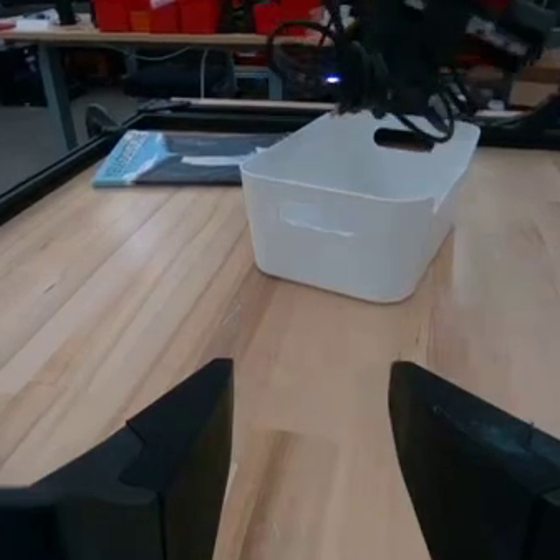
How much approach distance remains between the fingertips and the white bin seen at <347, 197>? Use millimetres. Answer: 258 millimetres.
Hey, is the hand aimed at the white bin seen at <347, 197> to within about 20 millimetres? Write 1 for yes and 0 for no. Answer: 0
